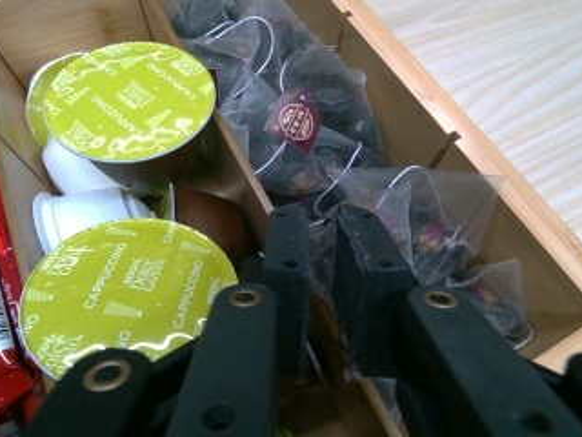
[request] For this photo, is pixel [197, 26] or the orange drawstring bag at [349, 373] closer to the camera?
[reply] I don't see the orange drawstring bag anywhere in the frame.
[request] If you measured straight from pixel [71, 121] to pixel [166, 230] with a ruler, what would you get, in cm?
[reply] About 4.5 cm apart.
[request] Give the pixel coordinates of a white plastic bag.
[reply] This image doesn't seem to have a white plastic bag in it.
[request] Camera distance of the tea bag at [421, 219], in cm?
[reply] Depth: 13.7 cm.
